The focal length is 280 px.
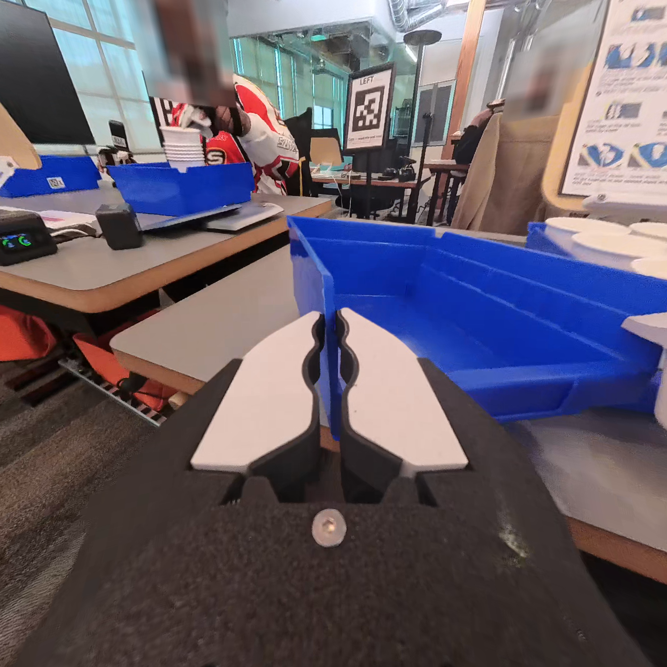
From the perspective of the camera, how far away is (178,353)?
31.2 centimetres

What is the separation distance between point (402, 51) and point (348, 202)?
4391 millimetres

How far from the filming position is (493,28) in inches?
172.54

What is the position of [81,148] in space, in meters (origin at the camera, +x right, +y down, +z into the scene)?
(-3.029, -2.220, 3.359)

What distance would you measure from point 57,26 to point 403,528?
5.827 m

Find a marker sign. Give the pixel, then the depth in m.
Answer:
(368, 108), 1.221 m

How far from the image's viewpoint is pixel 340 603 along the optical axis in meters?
0.041

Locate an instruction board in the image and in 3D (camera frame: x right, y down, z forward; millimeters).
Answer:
[620, 108], at (439, -344, 428)

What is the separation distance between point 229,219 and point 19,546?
3.524 feet

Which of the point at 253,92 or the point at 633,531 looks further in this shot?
the point at 253,92

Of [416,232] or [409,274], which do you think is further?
[409,274]

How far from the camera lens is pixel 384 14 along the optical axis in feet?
13.538

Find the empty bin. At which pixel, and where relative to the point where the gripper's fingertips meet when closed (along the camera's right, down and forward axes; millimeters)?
(505, 281), offset (168, -41, 129)

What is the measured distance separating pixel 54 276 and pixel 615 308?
587 mm

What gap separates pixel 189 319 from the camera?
0.375m

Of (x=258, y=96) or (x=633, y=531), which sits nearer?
(x=633, y=531)

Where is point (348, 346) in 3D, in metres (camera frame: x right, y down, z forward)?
(0.005, 0.005, 0.100)

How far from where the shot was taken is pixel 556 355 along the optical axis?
22.1 cm

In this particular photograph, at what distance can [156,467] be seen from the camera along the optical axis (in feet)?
0.205

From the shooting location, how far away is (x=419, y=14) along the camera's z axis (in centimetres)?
420.8
